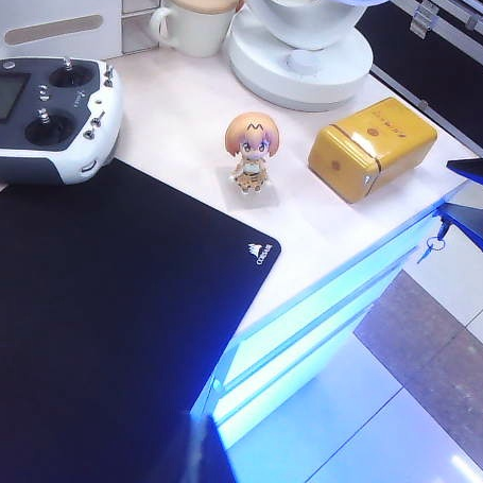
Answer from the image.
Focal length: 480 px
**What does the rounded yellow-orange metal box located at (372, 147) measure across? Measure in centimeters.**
9.1 cm

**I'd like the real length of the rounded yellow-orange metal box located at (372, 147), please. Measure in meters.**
0.146 m

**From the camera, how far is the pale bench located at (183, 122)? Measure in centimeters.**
60.2 cm

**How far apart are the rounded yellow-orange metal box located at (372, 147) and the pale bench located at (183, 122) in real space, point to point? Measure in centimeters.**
23.2 cm

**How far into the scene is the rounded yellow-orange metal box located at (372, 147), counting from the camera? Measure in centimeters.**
54.2 cm

